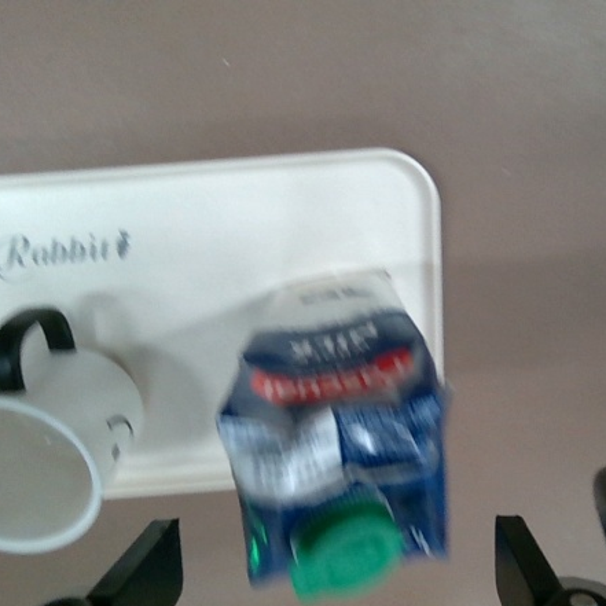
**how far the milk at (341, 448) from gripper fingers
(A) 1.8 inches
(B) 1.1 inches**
(B) 1.1 inches

